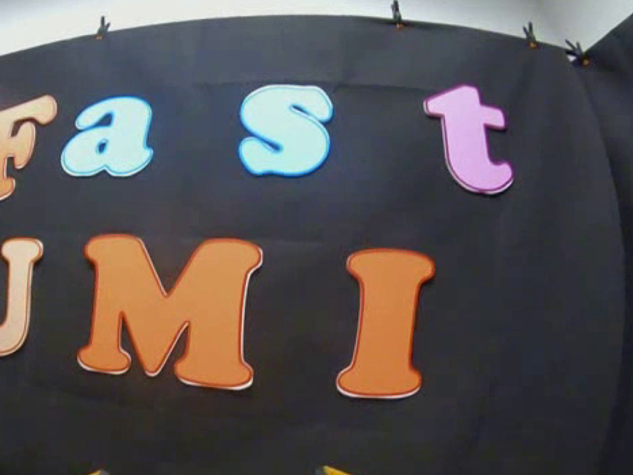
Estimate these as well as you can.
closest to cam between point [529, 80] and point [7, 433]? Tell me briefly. Looks like point [7, 433].
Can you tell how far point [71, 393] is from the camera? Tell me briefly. Maybe 71.8 cm.
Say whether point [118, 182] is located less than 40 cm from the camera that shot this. no
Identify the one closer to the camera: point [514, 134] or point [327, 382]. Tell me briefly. Point [327, 382] is the nearer one.
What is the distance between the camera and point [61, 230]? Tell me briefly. Roughly 80.3 cm from the viewpoint.
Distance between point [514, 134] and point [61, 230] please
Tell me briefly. 97.1 cm
